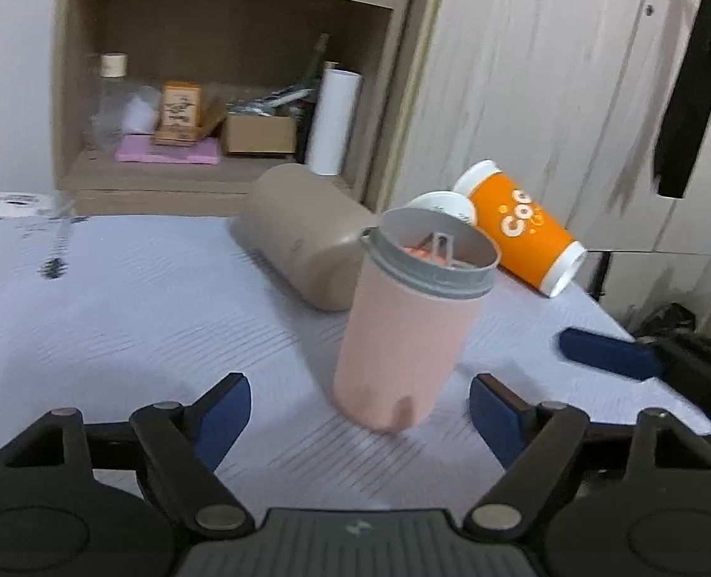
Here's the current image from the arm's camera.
the beige rounded container at pixel <306, 237> camera range (cm): 30.1
depth diff point <435, 31> - point <302, 235> (cm): 24.8
Euclidean distance the beige rounded container at pixel <306, 237> to point <144, 436> (cm): 22.7
point <200, 12> depth estimate (cm): 71.8
point <298, 481> camera distance (cm): 21.4
